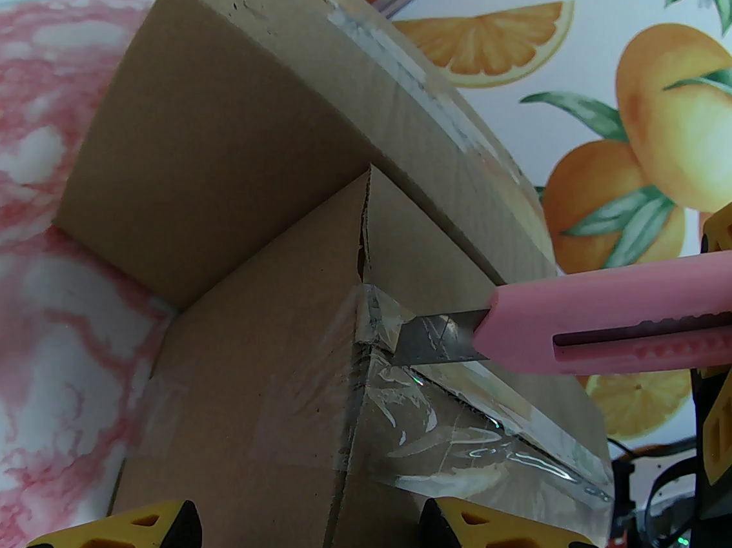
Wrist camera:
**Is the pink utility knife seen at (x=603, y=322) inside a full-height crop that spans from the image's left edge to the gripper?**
No.

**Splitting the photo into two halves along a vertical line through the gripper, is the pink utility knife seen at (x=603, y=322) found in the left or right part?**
Right.

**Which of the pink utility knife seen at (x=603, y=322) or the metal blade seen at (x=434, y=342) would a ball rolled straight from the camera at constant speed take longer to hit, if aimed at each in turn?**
The metal blade.

